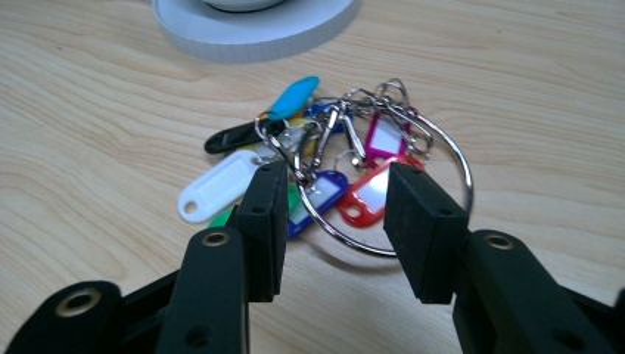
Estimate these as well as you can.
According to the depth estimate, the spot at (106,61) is nine inches from the camera.
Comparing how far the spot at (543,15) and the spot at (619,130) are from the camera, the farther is the spot at (543,15).
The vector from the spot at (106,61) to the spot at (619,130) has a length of thirteen inches.
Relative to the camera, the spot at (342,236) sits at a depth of six inches.
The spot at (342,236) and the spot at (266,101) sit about four inches from each other.
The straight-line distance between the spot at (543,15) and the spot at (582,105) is four inches.
